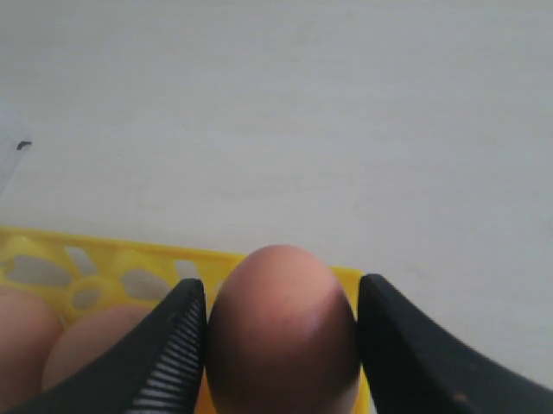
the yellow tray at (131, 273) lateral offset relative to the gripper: 5.8 cm to the left
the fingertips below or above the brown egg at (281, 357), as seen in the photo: above
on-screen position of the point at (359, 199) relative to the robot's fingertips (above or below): above
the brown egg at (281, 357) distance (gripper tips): 2.7 cm
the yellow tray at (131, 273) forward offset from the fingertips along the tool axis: 4.6 cm
